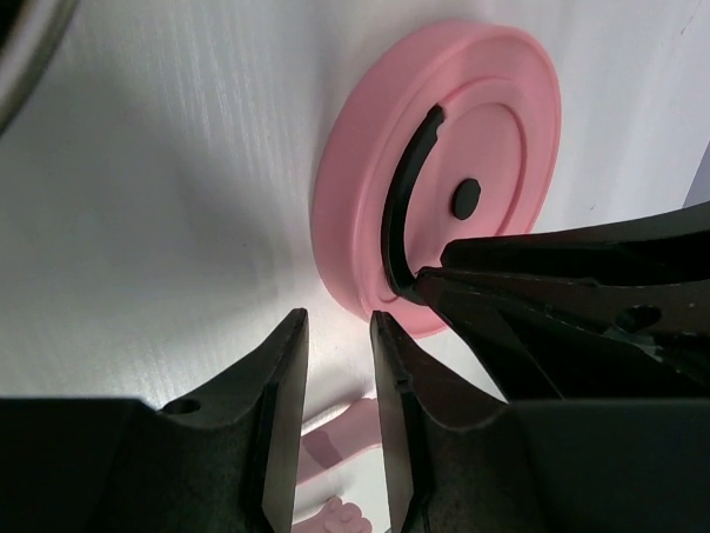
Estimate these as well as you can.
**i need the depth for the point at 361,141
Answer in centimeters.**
~13.9 cm

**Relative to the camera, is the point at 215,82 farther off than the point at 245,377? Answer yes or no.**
yes

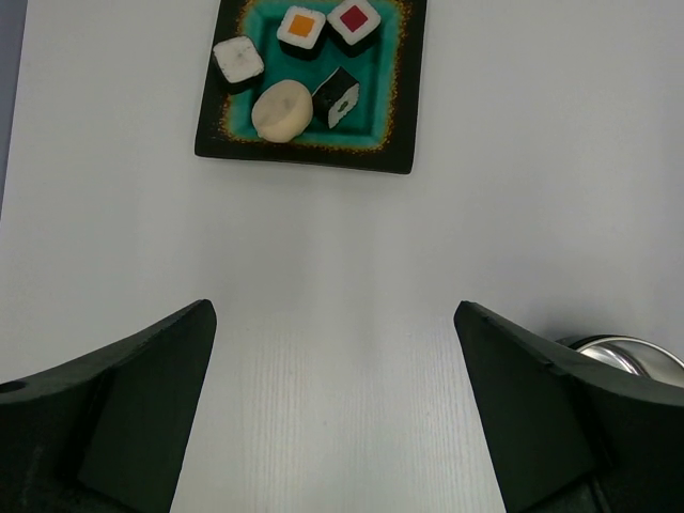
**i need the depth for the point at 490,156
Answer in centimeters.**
~39.8 cm

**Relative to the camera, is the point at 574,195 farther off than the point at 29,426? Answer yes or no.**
yes

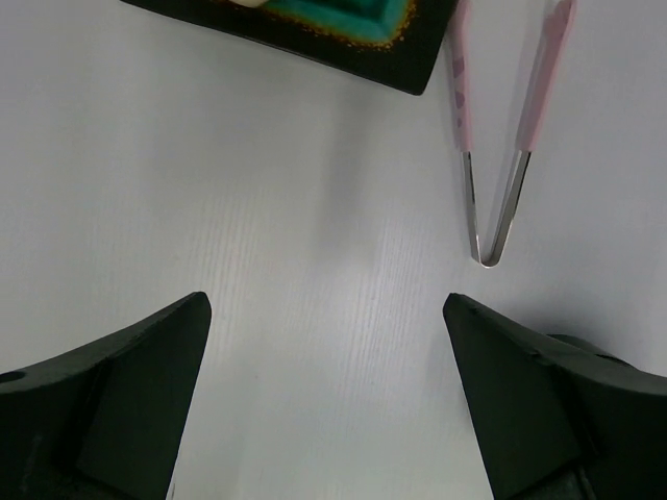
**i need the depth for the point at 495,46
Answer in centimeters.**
~27.8 cm

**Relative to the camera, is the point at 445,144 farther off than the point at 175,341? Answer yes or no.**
yes

